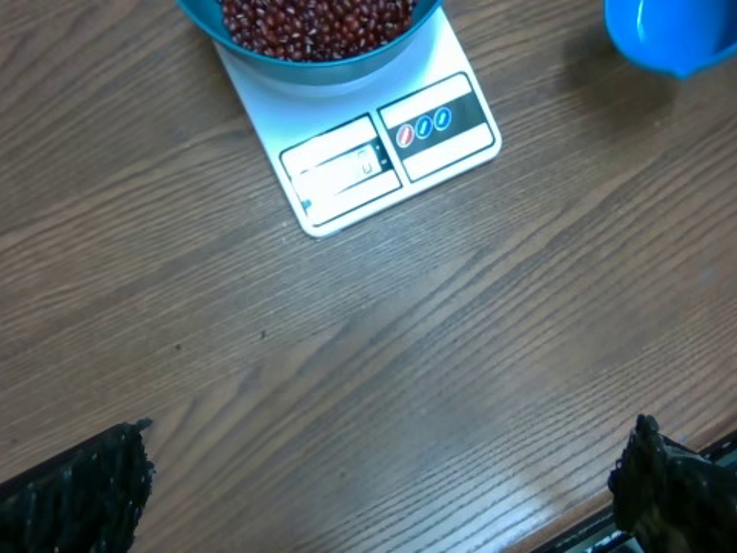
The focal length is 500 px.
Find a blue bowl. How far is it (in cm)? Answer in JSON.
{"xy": [676, 36], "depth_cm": 32.6}
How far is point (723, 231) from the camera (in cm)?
37.1
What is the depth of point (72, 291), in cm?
33.8
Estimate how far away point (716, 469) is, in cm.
7.6
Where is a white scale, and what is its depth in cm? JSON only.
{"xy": [369, 139], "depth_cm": 33.8}
